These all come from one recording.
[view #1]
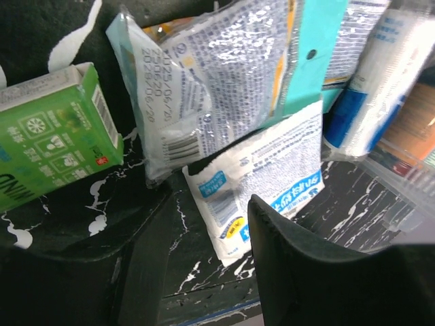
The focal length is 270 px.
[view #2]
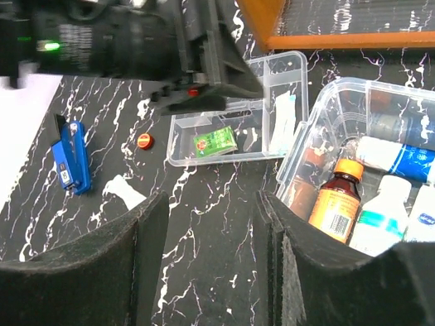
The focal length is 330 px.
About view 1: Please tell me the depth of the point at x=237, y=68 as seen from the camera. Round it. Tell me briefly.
It's roughly 10 cm from the lens.
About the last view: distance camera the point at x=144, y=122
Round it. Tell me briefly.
It's roughly 56 cm from the lens.
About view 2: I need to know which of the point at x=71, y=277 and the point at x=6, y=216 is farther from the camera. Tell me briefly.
It would be the point at x=6, y=216.
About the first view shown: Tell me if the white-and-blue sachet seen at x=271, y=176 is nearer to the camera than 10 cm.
No.
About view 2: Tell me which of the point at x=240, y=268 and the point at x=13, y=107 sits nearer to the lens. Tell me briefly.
I'd say the point at x=240, y=268.
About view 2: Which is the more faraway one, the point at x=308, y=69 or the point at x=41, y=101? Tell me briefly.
Looks like the point at x=41, y=101.
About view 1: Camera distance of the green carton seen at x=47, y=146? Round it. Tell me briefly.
It's 8 cm away.
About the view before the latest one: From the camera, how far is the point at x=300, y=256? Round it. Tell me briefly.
About 6 cm.
